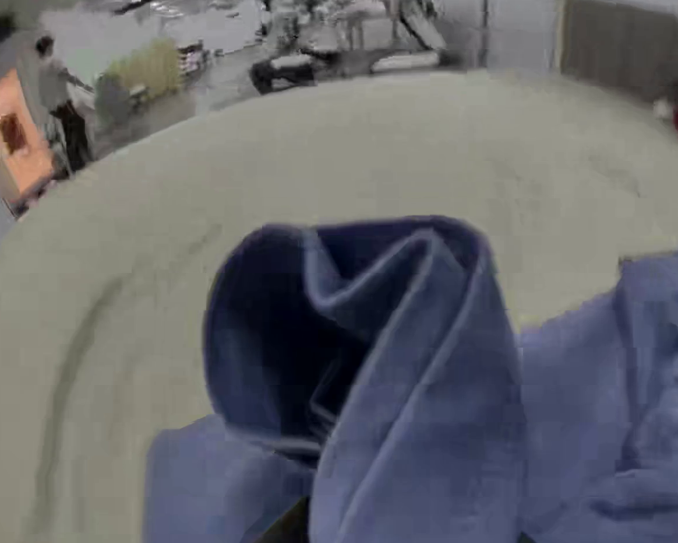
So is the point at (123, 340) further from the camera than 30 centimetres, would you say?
no
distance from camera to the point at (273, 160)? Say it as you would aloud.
forty-two centimetres
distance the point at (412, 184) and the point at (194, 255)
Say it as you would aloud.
twenty-one centimetres
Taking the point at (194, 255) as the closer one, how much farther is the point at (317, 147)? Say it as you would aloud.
fifteen centimetres
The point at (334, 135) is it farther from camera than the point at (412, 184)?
yes
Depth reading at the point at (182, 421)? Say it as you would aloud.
sixteen centimetres
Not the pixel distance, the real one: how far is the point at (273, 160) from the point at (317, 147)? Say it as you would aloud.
six centimetres
